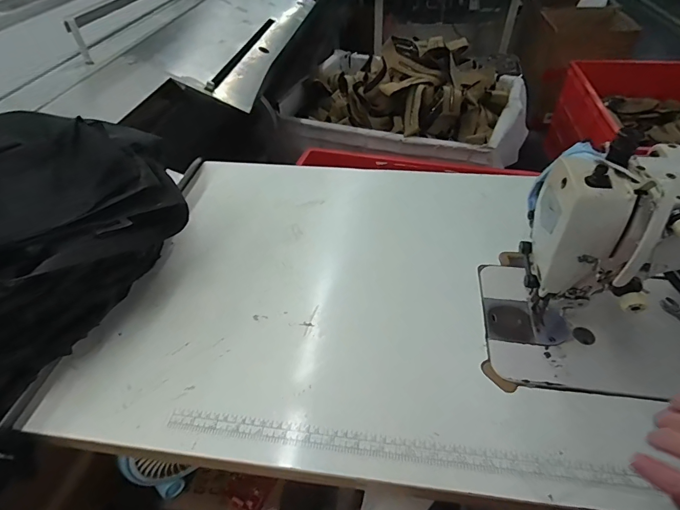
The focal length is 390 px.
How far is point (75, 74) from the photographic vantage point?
3.232ft

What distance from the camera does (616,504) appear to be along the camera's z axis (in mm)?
352

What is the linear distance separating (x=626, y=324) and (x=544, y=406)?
171 millimetres

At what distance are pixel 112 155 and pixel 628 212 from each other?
54.4cm

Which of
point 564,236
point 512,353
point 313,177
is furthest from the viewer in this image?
point 313,177

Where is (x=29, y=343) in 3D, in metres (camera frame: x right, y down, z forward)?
(-0.319, 0.091, 0.411)

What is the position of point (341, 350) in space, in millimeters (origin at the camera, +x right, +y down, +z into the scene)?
(2, 121, 499)

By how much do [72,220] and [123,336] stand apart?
153 millimetres

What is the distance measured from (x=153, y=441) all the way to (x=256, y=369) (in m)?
0.12

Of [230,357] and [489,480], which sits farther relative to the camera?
[230,357]

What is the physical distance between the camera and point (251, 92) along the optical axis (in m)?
1.20

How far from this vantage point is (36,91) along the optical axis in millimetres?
909

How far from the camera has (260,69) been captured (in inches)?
51.68

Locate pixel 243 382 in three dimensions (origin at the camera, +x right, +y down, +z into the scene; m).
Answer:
(-0.111, 0.147, 0.458)

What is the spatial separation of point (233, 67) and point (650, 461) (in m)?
1.45

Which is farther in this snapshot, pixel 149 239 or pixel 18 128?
pixel 18 128

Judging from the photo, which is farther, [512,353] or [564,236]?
[512,353]

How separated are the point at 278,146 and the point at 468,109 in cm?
72.2

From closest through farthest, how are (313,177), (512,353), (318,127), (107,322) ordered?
1. (512,353)
2. (107,322)
3. (313,177)
4. (318,127)

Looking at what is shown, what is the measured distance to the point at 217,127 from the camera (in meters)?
1.42

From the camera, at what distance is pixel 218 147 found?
1.44m

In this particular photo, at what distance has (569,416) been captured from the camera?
40.9 cm

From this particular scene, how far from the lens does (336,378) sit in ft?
1.57
